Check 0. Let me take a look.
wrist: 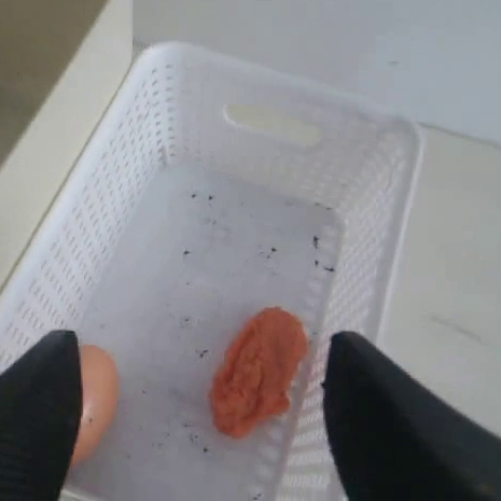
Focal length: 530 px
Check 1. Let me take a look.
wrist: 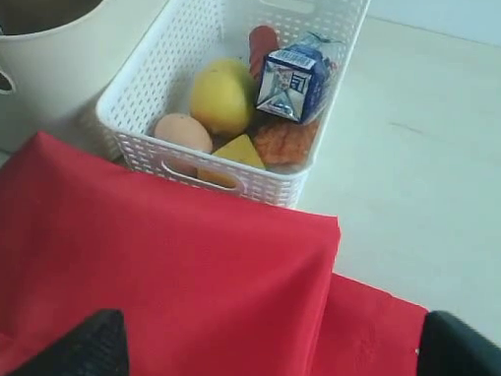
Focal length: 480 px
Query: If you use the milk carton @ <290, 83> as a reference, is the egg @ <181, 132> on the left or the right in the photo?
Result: left
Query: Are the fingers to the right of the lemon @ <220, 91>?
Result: yes
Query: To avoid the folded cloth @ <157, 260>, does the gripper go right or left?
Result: right
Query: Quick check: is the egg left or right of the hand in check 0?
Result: left
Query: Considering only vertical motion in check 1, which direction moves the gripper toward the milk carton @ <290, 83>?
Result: up
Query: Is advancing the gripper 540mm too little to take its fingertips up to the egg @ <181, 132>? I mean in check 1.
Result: no
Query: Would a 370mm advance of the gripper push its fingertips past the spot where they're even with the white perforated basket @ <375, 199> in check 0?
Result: yes
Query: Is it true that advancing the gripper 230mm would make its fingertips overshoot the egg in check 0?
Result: yes
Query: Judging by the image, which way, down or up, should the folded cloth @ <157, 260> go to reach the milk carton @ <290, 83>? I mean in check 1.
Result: up
